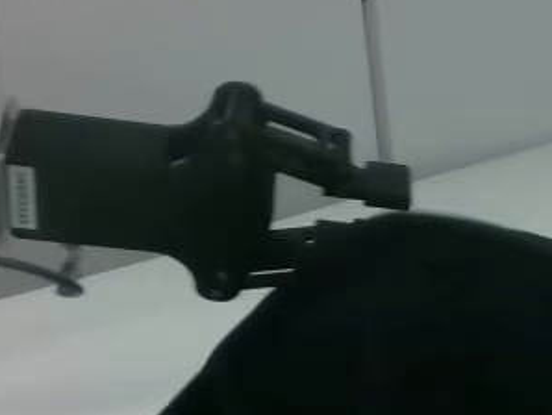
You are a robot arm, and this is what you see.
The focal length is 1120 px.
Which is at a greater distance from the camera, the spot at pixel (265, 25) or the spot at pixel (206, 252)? the spot at pixel (265, 25)
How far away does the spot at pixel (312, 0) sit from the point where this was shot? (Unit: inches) approx. 39.4 inches
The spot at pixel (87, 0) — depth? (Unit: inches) approx. 36.2 inches
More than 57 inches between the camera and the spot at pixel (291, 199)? no
